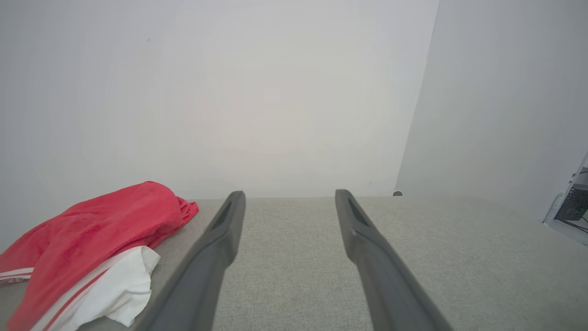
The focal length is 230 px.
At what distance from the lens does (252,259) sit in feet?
1.024

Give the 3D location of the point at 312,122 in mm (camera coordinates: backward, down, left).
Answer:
(-668, -108, -58)

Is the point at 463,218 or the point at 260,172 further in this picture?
the point at 260,172

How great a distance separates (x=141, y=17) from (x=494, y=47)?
3.346 ft

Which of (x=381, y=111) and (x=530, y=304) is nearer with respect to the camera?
(x=530, y=304)

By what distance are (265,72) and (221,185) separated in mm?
356

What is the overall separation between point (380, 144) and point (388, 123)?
7.1cm

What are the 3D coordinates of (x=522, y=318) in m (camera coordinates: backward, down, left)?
(-0.232, 0.181, -0.259)

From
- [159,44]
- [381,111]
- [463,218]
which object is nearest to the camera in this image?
[463,218]

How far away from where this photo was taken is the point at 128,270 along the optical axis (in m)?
0.246

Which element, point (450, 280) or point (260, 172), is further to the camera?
point (260, 172)

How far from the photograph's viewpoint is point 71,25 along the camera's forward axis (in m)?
0.469

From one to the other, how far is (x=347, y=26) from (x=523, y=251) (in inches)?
23.45

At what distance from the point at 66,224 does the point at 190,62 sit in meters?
0.421

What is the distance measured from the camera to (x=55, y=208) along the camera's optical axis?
0.603 metres

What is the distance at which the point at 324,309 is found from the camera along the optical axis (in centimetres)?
24.7

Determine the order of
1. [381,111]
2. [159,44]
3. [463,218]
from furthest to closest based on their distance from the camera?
[381,111]
[159,44]
[463,218]

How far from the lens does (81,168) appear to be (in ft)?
1.911

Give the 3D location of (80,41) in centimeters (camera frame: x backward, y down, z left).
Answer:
(-48.3, -26.8, 48.5)

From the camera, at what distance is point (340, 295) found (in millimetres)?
261

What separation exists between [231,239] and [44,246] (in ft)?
1.196

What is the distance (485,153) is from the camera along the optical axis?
0.817 metres

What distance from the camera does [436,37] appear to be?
64.4cm
